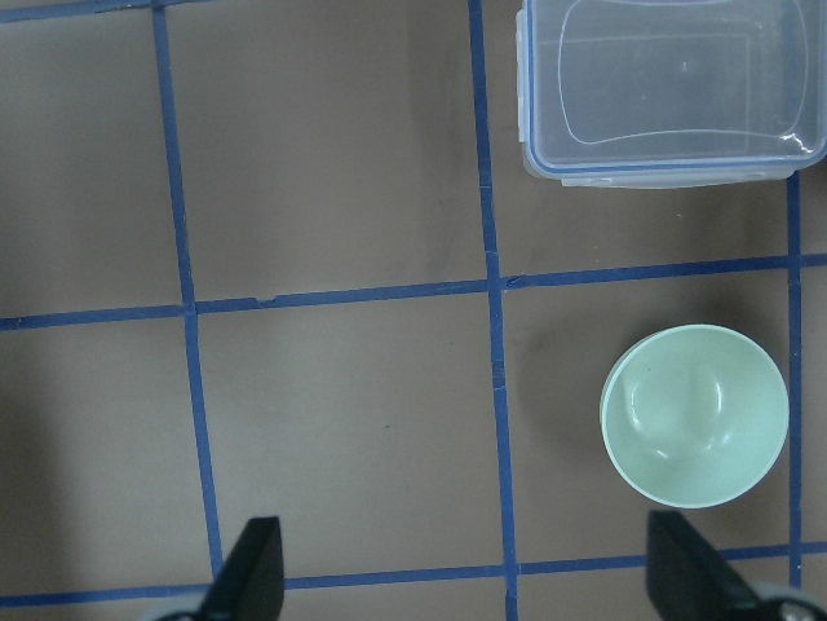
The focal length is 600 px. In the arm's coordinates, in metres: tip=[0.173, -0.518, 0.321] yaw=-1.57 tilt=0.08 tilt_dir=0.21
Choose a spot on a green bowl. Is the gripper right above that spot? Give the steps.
Green bowl: at (693, 401)
Going straight down, the gripper lands at: (439, 367)
Offset right in the picture: about 0.202 m
Offset up in the picture: about -0.031 m
Picture right, in the arm's axes = (cos(yaw), sin(yaw)) = (cos(-1.57), sin(-1.57)) = (0.001, -1.000)
Picture up, in the arm's axes = (-sin(yaw), cos(yaw)) = (1.000, 0.001)
Move = offset right * picture right + offset up * picture up = 0.202 * (0.001, -1.000) + (-0.031) * (1.000, 0.001) = (-0.031, -0.202) m
Target = tip + move = (0.173, -0.518) + (-0.031, -0.202) = (0.142, -0.720) m
Distance to move = sqrt((-0.031)^2 + (-0.202)^2) = 0.204 m
Lined up (within 0.02 m)? 0.204 >= 0.02, so no
